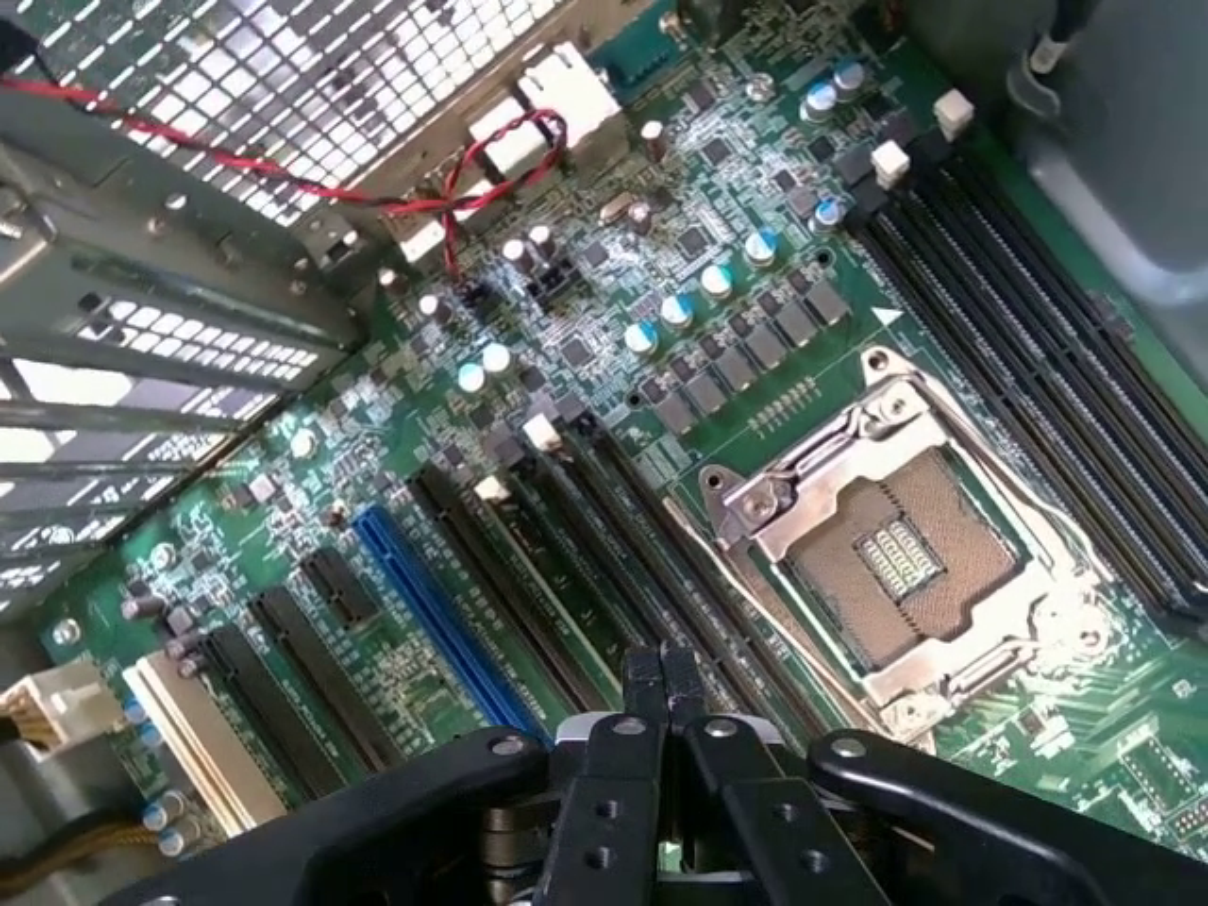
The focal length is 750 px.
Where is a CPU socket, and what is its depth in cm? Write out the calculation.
Pixel: (906, 555)
Edges: (811, 641), (1005, 462)
Size in the image = sqrt((1005 - 811)**2 + (641 - 462)**2) = 264 px
Actual size ~ 7.1 cm
Depth = focal length * actual size / size in the image = 750 * 7.1 / 264 = 20.2 cm
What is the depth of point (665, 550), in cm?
21.0
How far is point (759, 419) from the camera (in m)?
0.209
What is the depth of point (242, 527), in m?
0.229
